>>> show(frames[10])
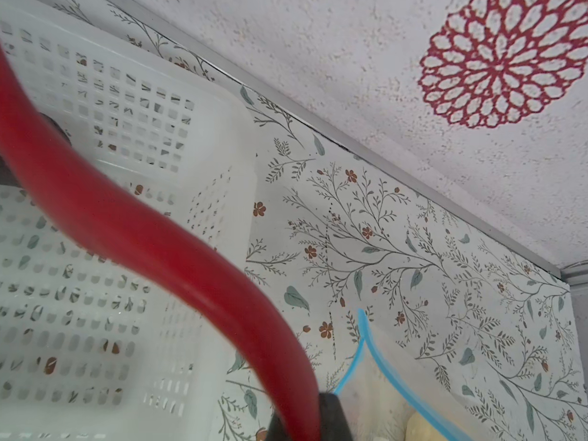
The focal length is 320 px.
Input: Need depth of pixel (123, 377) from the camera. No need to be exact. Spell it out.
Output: Two hundred forty-eight millimetres
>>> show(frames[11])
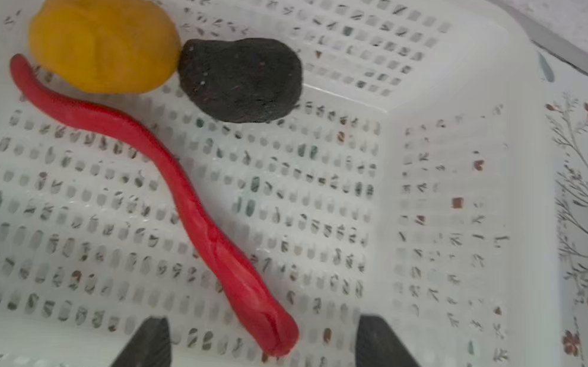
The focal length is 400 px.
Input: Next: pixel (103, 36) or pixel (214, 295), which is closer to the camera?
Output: Pixel (103, 36)
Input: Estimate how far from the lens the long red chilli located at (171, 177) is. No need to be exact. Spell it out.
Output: Two hundred forty-seven millimetres
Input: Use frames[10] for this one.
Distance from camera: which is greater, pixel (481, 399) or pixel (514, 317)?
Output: Pixel (514, 317)
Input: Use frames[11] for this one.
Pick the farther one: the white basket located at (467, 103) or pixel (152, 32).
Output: The white basket located at (467, 103)
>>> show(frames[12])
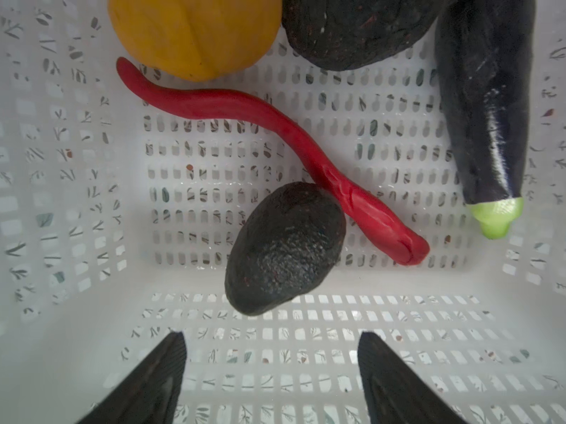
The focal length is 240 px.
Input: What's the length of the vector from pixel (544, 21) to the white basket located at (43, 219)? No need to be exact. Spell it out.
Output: Three hundred twenty-one millimetres
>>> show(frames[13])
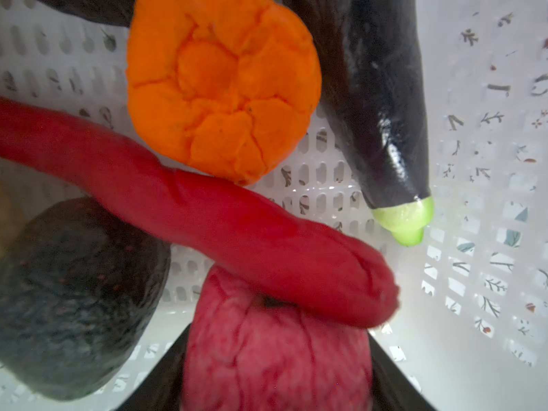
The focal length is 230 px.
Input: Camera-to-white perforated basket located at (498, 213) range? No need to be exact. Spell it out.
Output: Ninety-three millimetres
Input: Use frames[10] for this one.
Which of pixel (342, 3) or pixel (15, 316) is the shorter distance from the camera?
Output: Pixel (15, 316)
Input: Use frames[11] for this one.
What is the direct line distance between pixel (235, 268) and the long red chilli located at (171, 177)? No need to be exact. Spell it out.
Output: Sixty-five millimetres
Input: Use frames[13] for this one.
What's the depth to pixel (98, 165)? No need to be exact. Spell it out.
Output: Seventy-seven millimetres
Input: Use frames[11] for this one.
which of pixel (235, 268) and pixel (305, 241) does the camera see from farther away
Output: Pixel (305, 241)
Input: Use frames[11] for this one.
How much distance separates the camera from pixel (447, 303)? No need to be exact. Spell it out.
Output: Two hundred forty-eight millimetres
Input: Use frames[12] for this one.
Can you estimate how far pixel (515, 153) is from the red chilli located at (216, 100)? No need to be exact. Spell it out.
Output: One hundred eighty-one millimetres
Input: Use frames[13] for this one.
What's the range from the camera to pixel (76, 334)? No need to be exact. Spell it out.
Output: Eighty millimetres
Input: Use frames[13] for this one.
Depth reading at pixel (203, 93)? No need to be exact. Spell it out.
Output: Sixty-three millimetres
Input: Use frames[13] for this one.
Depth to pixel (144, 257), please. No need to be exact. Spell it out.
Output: Ninety-one millimetres
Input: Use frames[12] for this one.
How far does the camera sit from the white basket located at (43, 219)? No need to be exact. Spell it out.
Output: One hundred twenty-three millimetres
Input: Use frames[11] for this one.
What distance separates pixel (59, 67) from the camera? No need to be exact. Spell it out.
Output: Two hundred twelve millimetres
